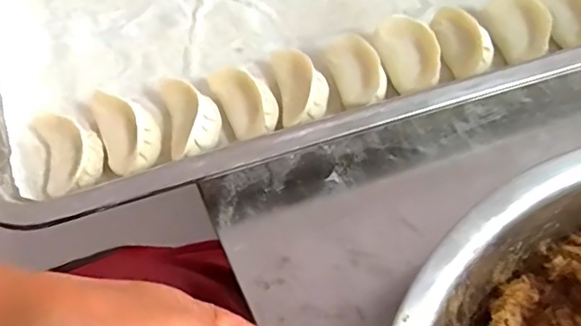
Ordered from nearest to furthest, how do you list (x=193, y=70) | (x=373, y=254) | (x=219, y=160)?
(x=219, y=160)
(x=373, y=254)
(x=193, y=70)

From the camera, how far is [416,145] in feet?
1.090

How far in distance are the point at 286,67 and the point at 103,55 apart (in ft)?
0.401

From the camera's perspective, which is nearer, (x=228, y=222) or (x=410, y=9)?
(x=228, y=222)

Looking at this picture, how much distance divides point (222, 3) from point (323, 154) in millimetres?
128

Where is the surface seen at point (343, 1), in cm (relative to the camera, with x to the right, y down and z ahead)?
(3.6, -11.0, 37.1)

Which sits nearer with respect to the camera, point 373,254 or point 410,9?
point 373,254

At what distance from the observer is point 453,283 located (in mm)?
225

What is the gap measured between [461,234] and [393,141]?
113mm

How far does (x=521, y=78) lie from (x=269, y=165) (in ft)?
0.489

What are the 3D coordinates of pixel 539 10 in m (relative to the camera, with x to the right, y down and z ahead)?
(0.153, -0.094, 0.335)

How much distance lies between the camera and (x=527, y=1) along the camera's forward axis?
1.107 ft

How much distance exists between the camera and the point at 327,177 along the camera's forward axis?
325mm

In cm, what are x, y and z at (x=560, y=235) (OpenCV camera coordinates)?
(13.5, 3.6, 27.2)

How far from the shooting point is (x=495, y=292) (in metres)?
0.275

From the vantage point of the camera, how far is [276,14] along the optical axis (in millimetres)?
367

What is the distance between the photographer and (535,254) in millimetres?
275

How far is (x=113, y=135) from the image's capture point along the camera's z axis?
1.025ft

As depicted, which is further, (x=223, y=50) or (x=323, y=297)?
(x=223, y=50)

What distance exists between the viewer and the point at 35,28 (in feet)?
1.167

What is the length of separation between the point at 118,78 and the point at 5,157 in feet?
0.278

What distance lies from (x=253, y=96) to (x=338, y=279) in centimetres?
11.4

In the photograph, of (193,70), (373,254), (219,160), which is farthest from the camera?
(193,70)
